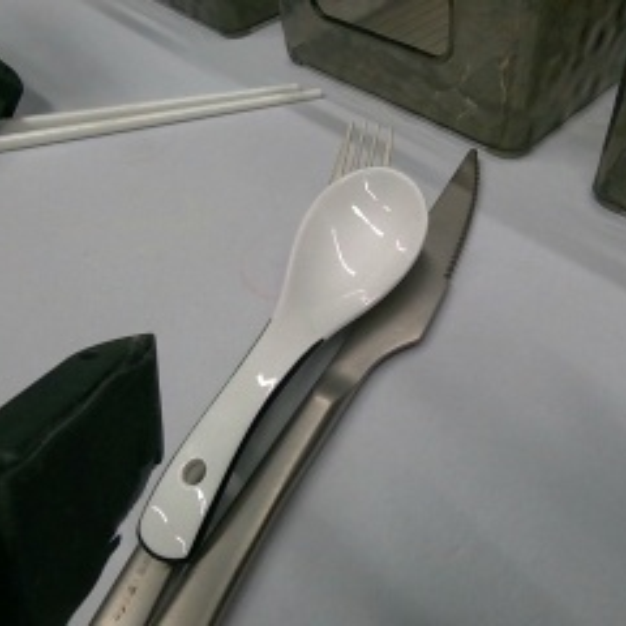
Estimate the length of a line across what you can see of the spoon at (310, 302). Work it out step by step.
Physical span ≈ 13.2 cm
Edges: (139, 531), (405, 176)
Span in the image = √((405 - 139)² + (531 - 176)²) = 444 px
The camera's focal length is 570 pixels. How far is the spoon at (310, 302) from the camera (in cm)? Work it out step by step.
Depth = focal length × physical span / span in the image = 570 × 13.2 / 444 = 16.9 cm
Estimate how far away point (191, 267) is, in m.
0.21
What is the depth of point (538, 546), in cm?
13.3
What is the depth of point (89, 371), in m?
0.07
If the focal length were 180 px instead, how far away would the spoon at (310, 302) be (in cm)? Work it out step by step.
Depth = focal length × physical span / span in the image = 180 × 13.2 / 444 = 5.4 cm
